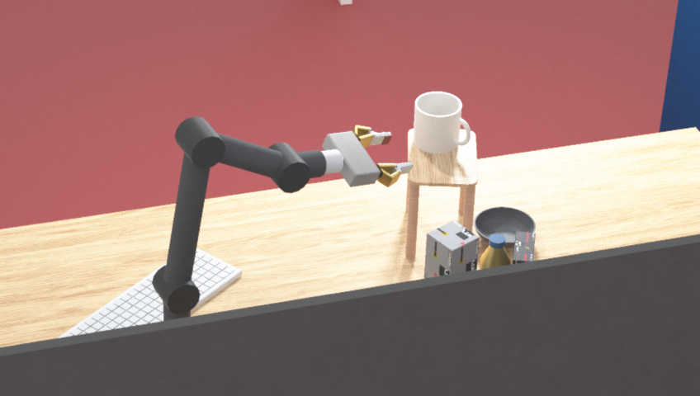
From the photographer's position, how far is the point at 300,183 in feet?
10.485

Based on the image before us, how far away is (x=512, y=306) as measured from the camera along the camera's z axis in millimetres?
2875

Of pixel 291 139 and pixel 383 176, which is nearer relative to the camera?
pixel 383 176

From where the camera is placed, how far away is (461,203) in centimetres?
374.3

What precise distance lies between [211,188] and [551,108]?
3.807 ft

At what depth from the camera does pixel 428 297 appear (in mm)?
2814

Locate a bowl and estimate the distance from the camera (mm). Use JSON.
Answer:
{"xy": [503, 223], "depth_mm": 3729}

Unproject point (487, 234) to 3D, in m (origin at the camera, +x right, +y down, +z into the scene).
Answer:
(0.277, 0.074, 3.704)

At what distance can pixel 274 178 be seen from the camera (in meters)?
3.181

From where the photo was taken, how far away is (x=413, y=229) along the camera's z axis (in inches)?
141.44

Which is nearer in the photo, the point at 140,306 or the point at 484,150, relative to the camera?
the point at 140,306

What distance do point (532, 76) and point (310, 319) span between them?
338.6 centimetres

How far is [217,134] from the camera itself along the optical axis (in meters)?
3.106

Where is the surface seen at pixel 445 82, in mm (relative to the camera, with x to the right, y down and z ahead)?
(311, -378, 5997)

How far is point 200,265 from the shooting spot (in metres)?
3.575

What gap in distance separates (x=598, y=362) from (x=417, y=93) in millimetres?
3001

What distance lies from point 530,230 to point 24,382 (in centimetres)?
132.6

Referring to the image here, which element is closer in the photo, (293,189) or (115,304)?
(293,189)
